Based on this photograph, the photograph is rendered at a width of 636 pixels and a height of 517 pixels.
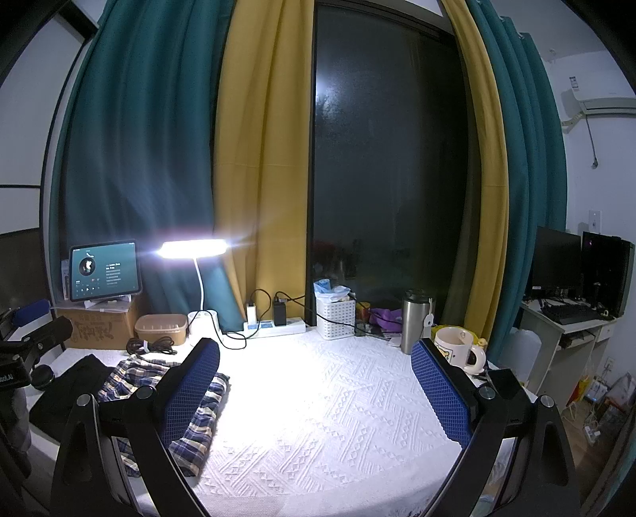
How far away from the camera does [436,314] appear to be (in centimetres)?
89.7

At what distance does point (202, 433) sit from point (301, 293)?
51.3 cm

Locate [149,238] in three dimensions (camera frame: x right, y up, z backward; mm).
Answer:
(-489, 101, -599)

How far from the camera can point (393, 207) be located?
809 mm

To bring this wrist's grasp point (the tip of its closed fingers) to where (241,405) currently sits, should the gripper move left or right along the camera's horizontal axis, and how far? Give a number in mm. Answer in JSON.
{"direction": "left", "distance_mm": 146}

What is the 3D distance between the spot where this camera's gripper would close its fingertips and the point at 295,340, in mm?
600

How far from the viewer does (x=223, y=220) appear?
0.578 meters

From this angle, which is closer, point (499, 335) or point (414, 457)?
point (414, 457)

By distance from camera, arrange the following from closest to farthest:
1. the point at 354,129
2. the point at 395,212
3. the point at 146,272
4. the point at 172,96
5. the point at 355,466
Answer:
the point at 355,466 → the point at 172,96 → the point at 146,272 → the point at 354,129 → the point at 395,212

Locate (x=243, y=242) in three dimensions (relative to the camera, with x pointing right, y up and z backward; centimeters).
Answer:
(-20.6, 8.7, -67.3)

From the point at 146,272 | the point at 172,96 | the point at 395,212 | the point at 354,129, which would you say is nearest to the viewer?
the point at 172,96

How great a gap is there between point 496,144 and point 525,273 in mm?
542

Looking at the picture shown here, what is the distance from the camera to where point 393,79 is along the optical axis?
2.298 feet

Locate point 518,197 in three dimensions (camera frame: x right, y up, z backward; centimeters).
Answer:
(77.0, 28.6, -65.5)

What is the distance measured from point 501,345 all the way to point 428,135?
942mm

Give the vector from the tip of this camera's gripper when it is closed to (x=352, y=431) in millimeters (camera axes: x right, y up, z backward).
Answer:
(63, -239, -230)

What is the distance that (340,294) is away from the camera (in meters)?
0.675

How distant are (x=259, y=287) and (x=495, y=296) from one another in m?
0.835

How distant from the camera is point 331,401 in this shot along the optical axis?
0.443 m

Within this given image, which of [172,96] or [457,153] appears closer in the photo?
[172,96]

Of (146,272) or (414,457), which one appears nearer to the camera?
(414,457)

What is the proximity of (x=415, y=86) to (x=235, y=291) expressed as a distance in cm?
103.5

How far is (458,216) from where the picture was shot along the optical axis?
2.674ft

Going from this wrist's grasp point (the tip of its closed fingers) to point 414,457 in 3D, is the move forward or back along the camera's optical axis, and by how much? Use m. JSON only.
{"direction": "forward", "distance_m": 0.154}

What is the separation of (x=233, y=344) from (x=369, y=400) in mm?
415

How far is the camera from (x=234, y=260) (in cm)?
65.2

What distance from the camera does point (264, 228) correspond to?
2.230 feet
